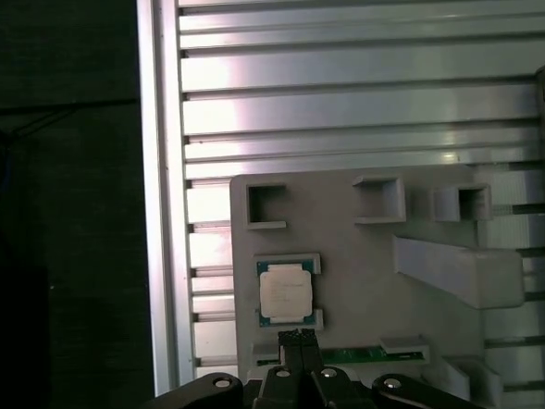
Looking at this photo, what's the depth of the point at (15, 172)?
About 46.5 in from the camera.

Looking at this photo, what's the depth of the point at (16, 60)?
About 47.1 in from the camera.

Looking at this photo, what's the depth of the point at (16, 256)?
About 46.0 in from the camera.

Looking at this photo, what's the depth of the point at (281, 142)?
About 13.1 in from the camera.

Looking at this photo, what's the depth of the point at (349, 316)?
About 12.6 in from the camera.

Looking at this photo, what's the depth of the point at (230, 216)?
About 12.9 in from the camera.

